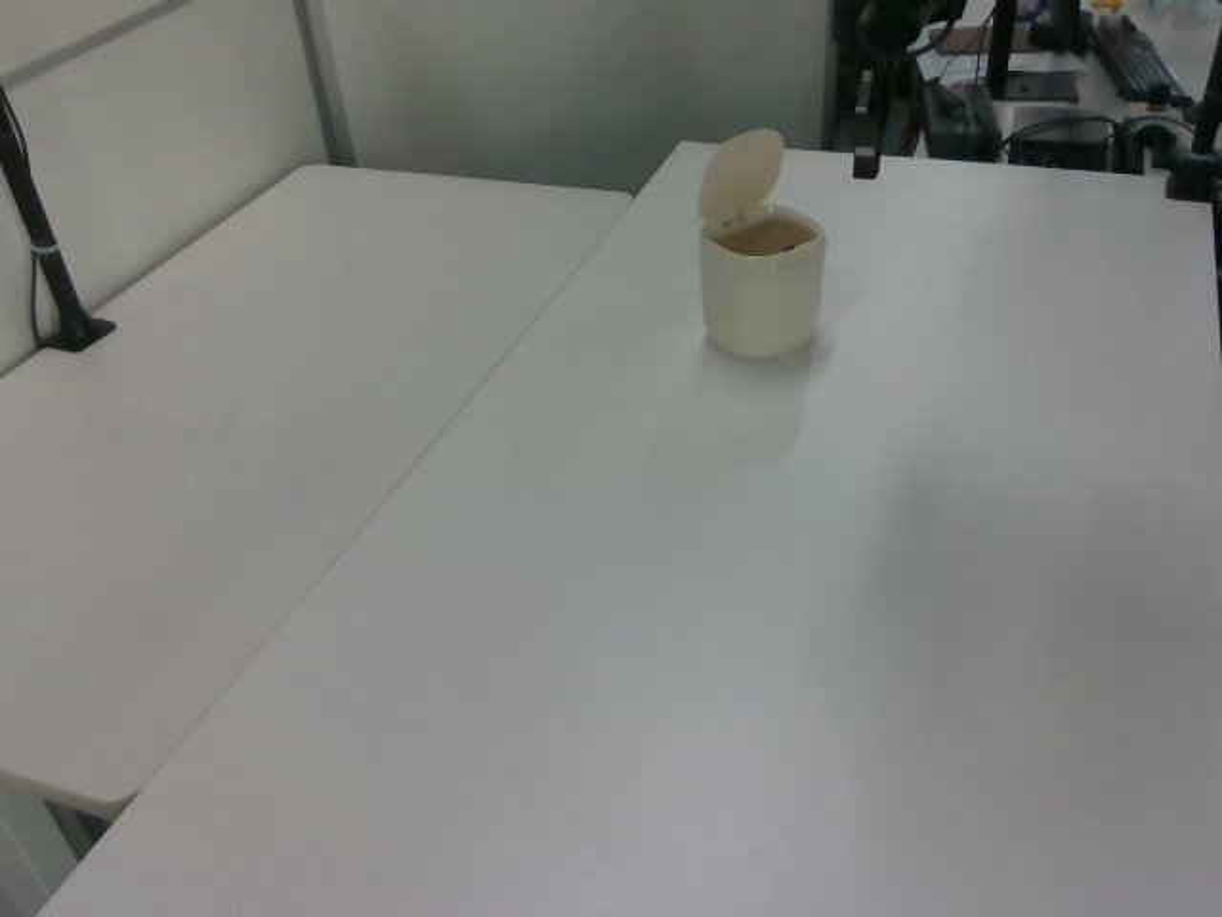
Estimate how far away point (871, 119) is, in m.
0.97
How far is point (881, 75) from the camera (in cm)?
97.3
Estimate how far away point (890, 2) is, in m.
0.93
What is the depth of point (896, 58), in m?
1.00
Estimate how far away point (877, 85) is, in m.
0.97
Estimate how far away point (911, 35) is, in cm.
95.7
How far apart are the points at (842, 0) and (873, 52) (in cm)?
4.8
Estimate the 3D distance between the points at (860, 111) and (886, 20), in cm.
7.3
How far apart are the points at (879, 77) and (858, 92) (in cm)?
2.3
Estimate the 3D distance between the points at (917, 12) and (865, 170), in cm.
14.9
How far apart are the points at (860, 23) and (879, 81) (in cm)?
5.0
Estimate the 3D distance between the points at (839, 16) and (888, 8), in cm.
4.4
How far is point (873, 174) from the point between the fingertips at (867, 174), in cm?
1.0
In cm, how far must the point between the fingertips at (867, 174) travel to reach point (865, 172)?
1.6
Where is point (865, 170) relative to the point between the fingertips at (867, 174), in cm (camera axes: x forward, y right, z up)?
-1.7, -0.5, -0.1
